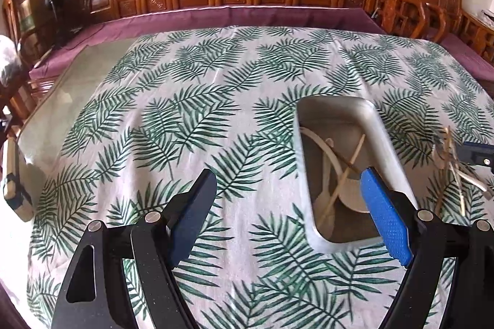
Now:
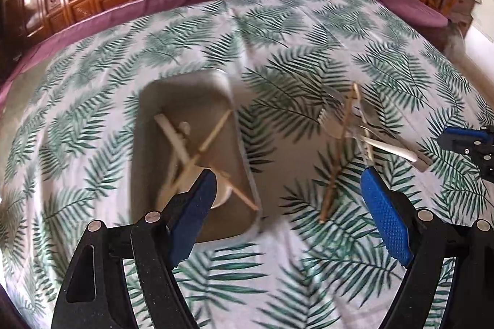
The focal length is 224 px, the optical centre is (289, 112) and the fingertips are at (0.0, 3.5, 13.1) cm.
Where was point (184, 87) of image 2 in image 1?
[333, 108]
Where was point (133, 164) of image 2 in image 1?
[303, 171]
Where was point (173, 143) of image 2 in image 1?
[329, 156]
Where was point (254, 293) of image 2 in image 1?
[388, 283]
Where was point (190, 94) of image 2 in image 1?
[330, 114]
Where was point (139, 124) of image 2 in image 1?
[297, 134]
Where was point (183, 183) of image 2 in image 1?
[340, 193]
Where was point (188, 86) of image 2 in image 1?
[336, 108]
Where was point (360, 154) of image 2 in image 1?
[453, 182]
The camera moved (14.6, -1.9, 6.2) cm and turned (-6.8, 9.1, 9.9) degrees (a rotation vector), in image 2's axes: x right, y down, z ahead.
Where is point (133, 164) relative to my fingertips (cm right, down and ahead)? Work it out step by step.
In image 1: (303, 171)
Lens distortion: too large to triangulate
Depth ≈ 18.2 cm
Right of the camera ≈ -15.8 cm
Down from the camera ≈ 5.3 cm
From the fingertips = (right, down, depth) - fingertips = (-15.8, 5.3, 18.2) - (0.0, 3.5, 13.1) = (-15.8, 1.8, 5.1) cm
Between the fingers? no
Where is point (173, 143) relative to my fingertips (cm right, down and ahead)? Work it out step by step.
In image 1: (329, 156)
Lens distortion: too large to triangulate
Depth ≈ 23.5 cm
Right of the camera ≈ -13.5 cm
Down from the camera ≈ 3.6 cm
From the fingertips = (right, down, depth) - fingertips = (-13.5, 3.6, 23.5) - (0.0, 3.5, 13.1) = (-13.5, 0.1, 10.4) cm
Between the fingers? no
